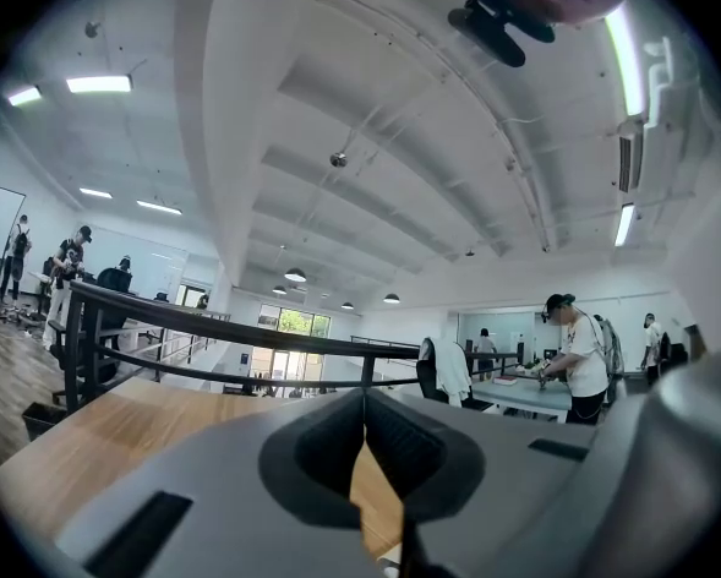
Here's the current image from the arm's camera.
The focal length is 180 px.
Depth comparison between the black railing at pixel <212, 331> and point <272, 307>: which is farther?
My answer is point <272, 307>.
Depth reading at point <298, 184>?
I'd say 9.8 ft.
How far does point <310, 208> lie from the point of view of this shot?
I'd say 11.9 ft.
